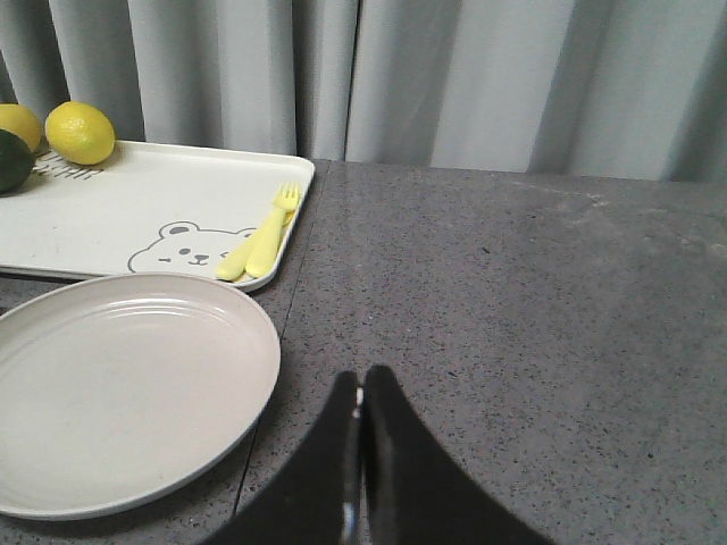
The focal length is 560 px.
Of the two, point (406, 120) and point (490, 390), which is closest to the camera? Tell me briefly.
It's point (490, 390).
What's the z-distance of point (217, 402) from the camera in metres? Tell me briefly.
The depth is 0.357 metres.
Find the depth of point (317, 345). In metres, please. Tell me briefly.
Depth: 0.410 metres.
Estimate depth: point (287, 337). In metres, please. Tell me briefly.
The camera is 0.416 metres from point (287, 337).
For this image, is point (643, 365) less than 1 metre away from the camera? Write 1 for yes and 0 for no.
1
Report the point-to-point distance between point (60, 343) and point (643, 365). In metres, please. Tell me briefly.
approx 0.416 metres
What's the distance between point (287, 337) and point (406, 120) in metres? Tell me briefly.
About 0.383 metres.
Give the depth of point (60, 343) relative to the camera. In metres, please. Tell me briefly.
Maybe 0.394 metres.
